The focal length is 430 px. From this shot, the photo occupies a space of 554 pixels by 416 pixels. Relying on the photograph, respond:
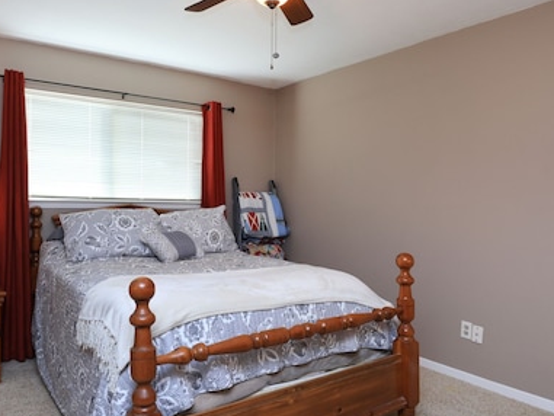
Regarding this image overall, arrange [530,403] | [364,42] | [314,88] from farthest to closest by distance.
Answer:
[314,88] → [364,42] → [530,403]

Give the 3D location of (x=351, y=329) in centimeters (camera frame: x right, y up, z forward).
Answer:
(34, -59, 216)

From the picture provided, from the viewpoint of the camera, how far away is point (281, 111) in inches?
185

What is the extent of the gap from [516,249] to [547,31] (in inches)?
52.2

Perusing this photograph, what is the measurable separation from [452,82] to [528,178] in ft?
2.79

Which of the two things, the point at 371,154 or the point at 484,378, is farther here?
the point at 371,154

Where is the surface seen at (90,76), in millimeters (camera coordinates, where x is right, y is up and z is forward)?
(-1561, 1099, 3450)

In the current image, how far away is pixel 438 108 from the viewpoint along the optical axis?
339 cm

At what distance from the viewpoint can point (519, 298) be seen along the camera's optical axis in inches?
117

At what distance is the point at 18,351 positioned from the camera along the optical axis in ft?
9.73

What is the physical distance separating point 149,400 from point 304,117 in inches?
136

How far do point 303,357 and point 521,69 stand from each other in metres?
2.30

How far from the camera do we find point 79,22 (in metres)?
2.83

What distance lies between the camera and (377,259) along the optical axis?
3764 millimetres

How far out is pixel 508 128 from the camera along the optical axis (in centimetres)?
303

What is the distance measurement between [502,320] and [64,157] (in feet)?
11.1

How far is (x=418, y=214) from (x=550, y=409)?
56.2 inches

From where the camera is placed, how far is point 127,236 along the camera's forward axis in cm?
300

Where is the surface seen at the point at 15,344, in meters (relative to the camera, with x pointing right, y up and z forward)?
(-1.94, -1.01, 2.97)

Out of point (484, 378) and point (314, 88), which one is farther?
point (314, 88)

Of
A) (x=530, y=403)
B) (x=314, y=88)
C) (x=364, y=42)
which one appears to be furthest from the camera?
(x=314, y=88)

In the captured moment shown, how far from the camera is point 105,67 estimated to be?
3534 millimetres

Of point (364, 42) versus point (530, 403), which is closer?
point (530, 403)
